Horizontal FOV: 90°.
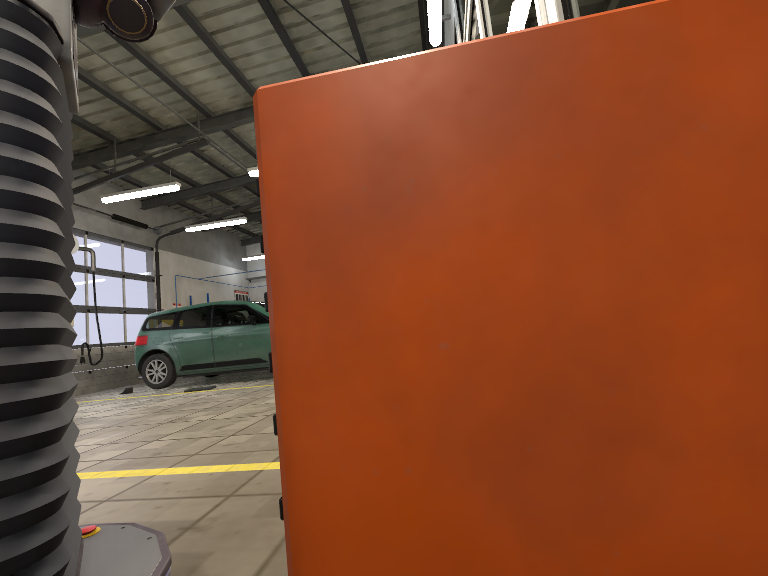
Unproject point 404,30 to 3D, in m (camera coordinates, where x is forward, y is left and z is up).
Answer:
(5.507, -0.295, 3.701)

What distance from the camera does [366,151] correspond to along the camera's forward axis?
0.302 metres

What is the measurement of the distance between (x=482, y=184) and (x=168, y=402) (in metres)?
5.523

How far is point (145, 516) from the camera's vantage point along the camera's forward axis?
1.489 meters

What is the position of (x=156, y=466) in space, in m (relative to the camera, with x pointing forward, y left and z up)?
(2.134, 1.267, -0.994)

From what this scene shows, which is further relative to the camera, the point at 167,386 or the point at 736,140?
the point at 167,386

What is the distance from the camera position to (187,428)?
10.114ft

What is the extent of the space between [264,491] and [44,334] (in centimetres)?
131.7

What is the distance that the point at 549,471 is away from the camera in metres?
0.259

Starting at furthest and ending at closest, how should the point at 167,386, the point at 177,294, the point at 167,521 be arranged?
the point at 177,294 → the point at 167,386 → the point at 167,521

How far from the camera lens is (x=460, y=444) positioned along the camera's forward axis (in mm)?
271

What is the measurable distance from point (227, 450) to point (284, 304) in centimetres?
238.7

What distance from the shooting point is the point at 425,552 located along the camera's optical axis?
26.8 centimetres

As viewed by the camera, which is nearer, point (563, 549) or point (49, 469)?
point (563, 549)

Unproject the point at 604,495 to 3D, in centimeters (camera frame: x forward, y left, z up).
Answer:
(25.3, -14.5, -13.7)

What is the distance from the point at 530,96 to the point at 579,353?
190 mm

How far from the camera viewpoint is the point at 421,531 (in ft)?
0.885

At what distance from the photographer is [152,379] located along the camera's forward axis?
6711 mm

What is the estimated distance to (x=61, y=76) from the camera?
656 millimetres

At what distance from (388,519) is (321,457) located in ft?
0.212

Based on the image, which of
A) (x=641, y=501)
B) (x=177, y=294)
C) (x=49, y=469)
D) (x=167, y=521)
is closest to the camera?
(x=641, y=501)

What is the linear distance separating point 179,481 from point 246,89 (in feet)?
19.329

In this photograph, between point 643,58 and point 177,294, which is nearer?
point 643,58
